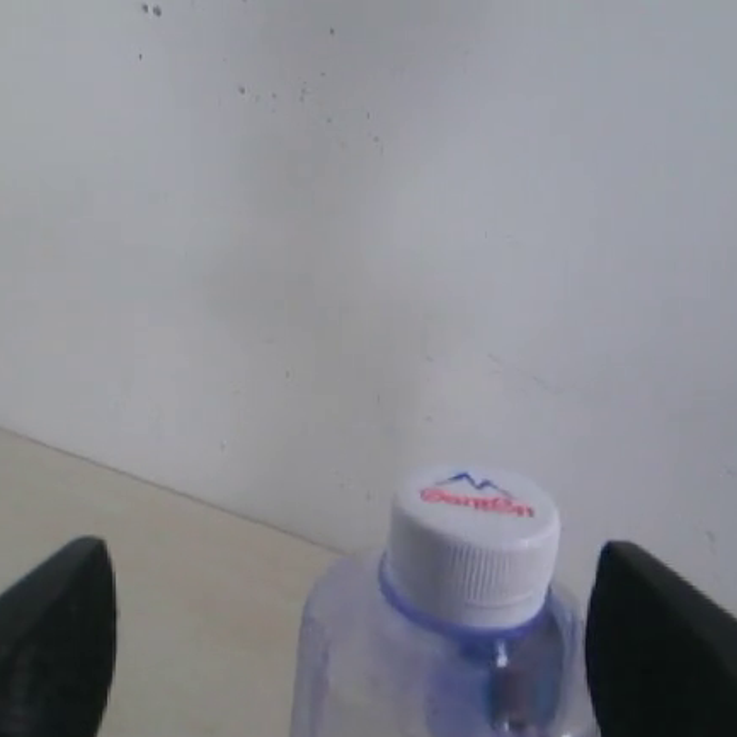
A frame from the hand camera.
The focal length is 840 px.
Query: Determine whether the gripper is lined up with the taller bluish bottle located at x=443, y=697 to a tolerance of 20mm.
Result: No.
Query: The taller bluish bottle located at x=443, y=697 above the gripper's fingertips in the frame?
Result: No.
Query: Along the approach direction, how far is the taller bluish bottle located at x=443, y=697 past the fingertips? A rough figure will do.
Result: About 2cm along the axis.
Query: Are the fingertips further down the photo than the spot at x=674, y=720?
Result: No.
